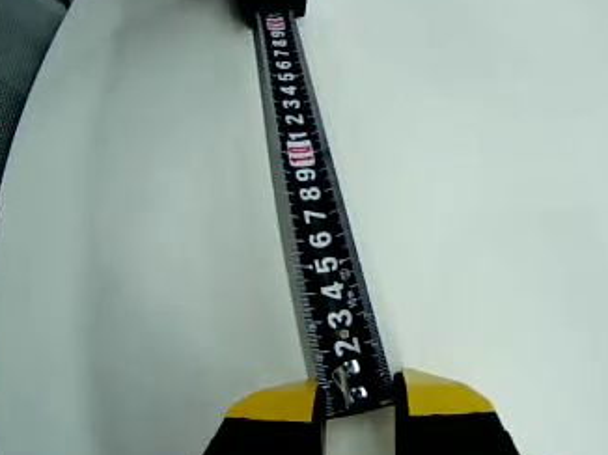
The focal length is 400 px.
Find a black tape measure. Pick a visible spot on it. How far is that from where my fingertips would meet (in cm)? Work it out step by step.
Where the fingertips would meet: pixel (360, 375), depth: about 12.5 cm
Black tape measure: pixel (336, 317), depth: about 12.5 cm
Ahead = object depth - fingertip depth = 12.5 - 12.5 = 0.0 cm
Right of the fingertips: about -0.8 cm
Down from the fingertips: about -2.1 cm
Total distance = sqrt(ahead^2 + right^2 + down^2) = sqrt(0.0^2 + (-0.8)^2 + (-2.1)^2) = 2.2 cm
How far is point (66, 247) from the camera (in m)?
0.159
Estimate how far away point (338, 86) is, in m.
0.197
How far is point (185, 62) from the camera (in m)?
0.217
